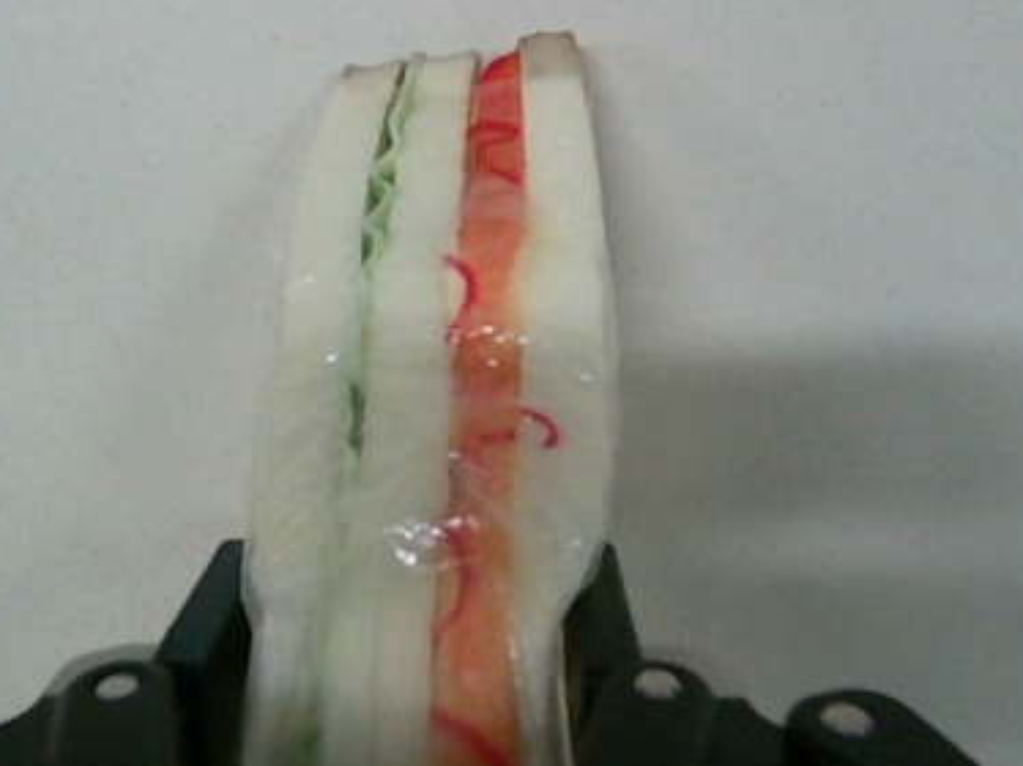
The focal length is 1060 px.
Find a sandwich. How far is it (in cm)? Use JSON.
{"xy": [436, 485], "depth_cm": 13.5}
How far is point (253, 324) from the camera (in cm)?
21.1
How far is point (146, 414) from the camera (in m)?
0.212
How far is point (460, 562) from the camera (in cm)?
13.1
